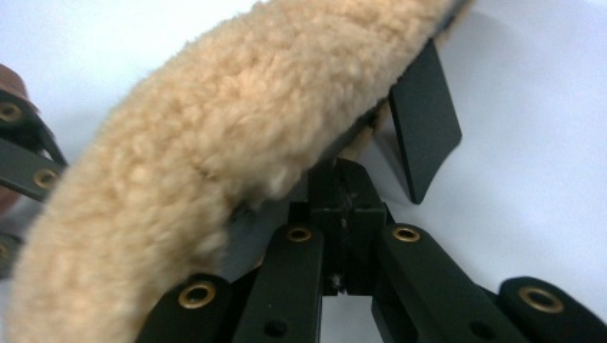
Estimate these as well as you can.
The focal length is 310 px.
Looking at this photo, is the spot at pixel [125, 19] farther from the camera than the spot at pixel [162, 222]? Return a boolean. True
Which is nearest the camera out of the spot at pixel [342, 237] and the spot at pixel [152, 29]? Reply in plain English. Between the spot at pixel [342, 237] and the spot at pixel [152, 29], the one more in the foreground is the spot at pixel [342, 237].
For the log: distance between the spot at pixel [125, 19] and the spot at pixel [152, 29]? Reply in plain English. The straight-line distance between the spot at pixel [125, 19] and the spot at pixel [152, 29] is 0.033 metres.
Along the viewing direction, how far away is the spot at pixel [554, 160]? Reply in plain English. From the viewpoint of this photo, the spot at pixel [554, 160] is 0.166 metres away.
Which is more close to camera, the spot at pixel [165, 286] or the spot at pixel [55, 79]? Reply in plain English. The nearer to the camera, of the spot at pixel [165, 286] and the spot at pixel [55, 79], is the spot at pixel [165, 286].
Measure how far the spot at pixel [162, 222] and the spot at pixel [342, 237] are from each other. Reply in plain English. distance from the spot at pixel [162, 222] to the spot at pixel [342, 237] is roughly 0.044 metres
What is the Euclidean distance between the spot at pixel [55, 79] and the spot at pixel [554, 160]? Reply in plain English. The vector from the spot at pixel [55, 79] to the spot at pixel [554, 160] has a length of 0.343 metres.
